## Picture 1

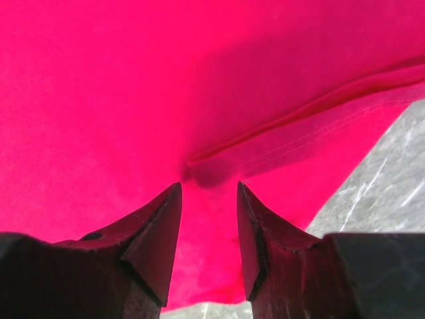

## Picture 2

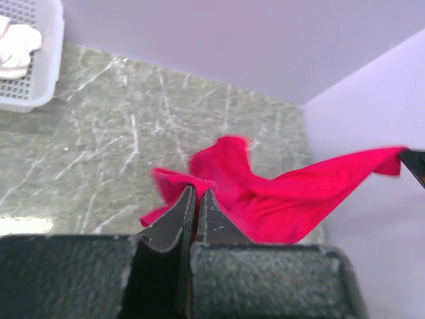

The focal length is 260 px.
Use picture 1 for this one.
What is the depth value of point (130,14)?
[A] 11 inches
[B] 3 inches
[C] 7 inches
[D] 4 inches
D

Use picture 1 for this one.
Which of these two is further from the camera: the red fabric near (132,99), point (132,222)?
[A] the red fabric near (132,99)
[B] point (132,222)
A

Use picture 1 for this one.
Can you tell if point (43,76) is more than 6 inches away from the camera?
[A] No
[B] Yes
A

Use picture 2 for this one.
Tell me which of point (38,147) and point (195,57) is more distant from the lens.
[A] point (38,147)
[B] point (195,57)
B

